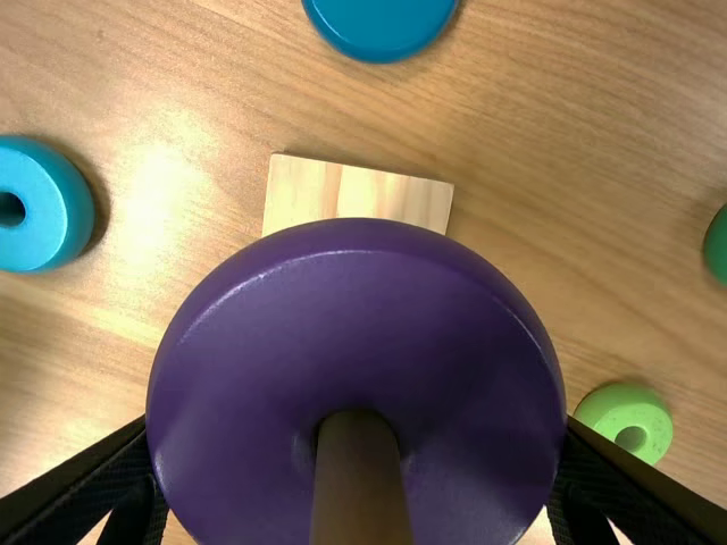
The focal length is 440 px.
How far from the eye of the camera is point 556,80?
20.3cm

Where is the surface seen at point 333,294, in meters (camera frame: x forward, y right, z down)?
(0.067, -0.003, 0.003)

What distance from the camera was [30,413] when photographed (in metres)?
0.248

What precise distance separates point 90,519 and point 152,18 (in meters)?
0.201

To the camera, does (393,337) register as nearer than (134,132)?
Yes

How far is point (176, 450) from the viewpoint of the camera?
75 mm

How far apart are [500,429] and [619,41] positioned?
20.6 centimetres

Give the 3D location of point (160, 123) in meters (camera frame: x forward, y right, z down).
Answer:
(0.204, -0.091, -0.071)

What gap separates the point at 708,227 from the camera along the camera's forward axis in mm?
227

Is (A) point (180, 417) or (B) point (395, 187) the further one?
(B) point (395, 187)

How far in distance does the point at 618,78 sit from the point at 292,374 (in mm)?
217

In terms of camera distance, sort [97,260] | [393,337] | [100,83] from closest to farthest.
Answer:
[393,337]
[100,83]
[97,260]

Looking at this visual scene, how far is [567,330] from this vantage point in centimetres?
24.2

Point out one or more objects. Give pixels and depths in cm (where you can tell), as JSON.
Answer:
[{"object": "light green ring", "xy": [650, 417]}, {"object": "peg", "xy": [361, 483], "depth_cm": 5.7}, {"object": "purple ring", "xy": [250, 365]}]

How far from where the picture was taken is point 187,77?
199 millimetres

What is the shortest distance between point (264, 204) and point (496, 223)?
0.117 metres

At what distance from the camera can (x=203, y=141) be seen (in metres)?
0.207

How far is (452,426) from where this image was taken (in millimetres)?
74
